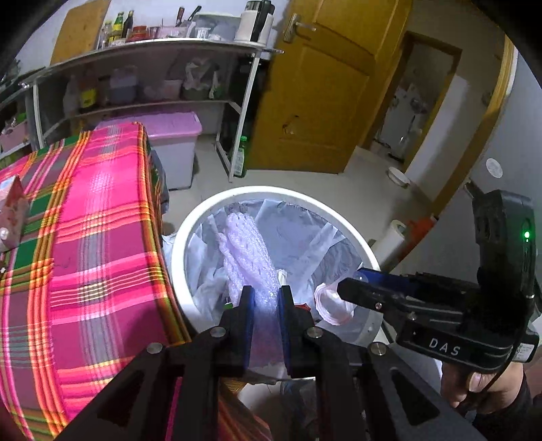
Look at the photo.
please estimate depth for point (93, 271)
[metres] 0.12 metres
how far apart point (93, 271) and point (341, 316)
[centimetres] 22 centimetres
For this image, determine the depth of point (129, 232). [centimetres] 15 centimetres
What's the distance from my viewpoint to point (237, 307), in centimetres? 10 centimetres
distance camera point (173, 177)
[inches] 35 inches
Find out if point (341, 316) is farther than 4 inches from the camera Yes
